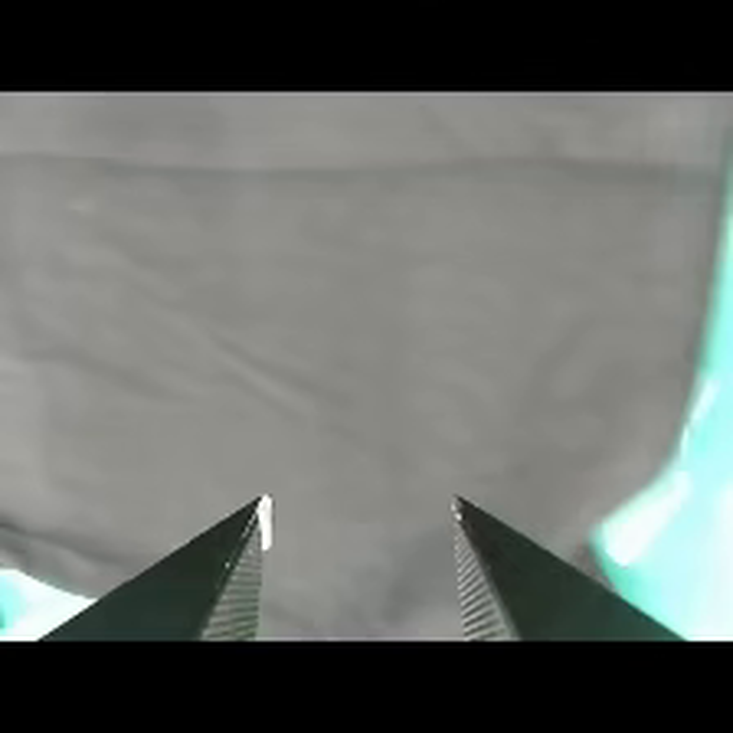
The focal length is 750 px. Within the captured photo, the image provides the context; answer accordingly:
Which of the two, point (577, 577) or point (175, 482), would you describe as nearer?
point (577, 577)

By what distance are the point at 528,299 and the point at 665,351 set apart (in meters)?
0.056

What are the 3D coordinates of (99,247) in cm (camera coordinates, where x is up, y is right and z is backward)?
(8.1, -11.0, -37.7)

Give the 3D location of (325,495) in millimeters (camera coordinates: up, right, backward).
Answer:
(-44, 4, -371)

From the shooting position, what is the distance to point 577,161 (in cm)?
28.4

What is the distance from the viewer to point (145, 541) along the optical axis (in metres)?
0.422

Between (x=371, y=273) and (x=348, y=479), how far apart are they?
0.100 meters

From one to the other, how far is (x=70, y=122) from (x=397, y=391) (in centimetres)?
20.4

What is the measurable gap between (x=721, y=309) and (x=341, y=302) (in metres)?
0.151

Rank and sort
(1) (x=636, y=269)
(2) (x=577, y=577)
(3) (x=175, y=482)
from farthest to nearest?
(3) (x=175, y=482) > (1) (x=636, y=269) > (2) (x=577, y=577)

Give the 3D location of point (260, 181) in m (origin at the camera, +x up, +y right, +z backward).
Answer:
(0.101, -0.026, -0.337)

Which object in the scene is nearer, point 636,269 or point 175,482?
point 636,269

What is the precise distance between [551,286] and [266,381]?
13.9cm

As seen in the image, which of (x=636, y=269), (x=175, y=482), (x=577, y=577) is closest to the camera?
(x=577, y=577)

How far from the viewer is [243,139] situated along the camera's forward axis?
1.094ft

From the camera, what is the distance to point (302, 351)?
35.3cm

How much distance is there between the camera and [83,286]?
386 millimetres

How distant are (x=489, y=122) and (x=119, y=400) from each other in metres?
0.229

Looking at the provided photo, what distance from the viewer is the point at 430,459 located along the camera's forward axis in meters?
0.343

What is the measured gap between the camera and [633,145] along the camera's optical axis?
0.275 meters

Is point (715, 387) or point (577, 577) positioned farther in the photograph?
point (715, 387)

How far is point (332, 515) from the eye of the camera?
372mm

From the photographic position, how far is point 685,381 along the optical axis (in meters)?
0.290
